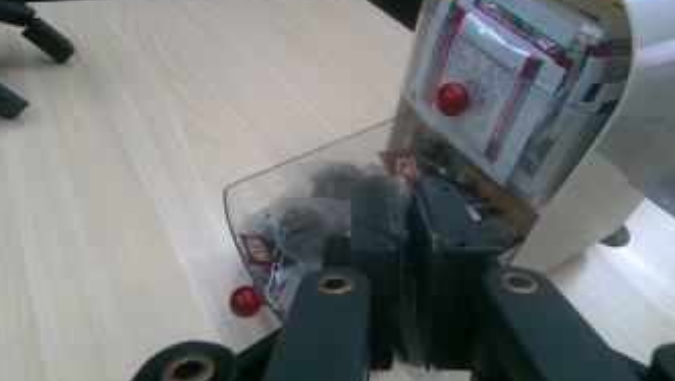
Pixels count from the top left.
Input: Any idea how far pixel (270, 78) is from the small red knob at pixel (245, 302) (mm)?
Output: 295
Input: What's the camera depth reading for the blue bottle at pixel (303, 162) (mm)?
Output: Not in this picture
